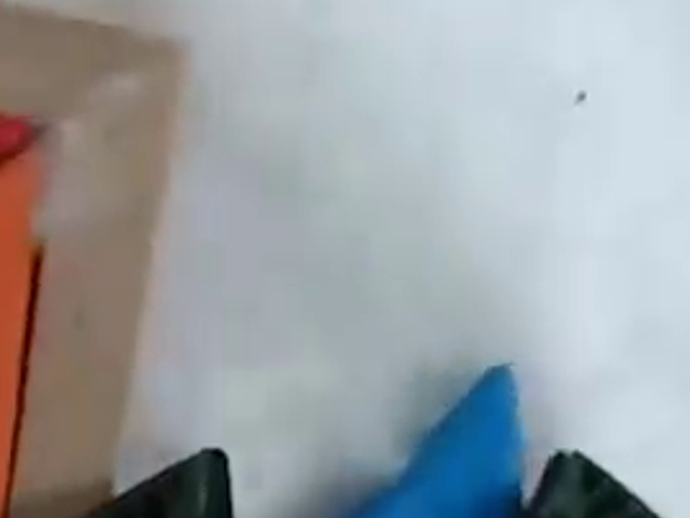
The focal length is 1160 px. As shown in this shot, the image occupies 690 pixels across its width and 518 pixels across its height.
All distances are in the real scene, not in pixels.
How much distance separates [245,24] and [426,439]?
0.046m

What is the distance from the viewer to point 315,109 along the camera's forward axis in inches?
4.38

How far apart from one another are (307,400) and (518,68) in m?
0.039

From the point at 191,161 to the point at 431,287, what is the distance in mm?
27

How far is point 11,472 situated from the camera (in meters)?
0.113

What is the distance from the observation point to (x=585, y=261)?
0.383ft

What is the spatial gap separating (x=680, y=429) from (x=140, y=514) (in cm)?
5.7

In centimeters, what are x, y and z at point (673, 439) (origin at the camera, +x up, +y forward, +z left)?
(-1.9, 12.3, -3.4)

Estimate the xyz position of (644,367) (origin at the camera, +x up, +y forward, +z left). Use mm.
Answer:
(-11, 120, -31)

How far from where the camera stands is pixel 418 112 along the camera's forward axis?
112 mm

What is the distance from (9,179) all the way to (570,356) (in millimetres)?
58

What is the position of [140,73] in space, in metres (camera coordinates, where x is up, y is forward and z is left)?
(0.017, 0.104, 0.018)

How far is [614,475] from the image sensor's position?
124mm

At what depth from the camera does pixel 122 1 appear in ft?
0.353

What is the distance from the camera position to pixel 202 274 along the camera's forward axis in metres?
0.115

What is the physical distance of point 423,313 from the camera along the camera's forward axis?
117 mm

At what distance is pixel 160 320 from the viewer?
11.6 centimetres

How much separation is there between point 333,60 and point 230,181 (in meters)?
0.015
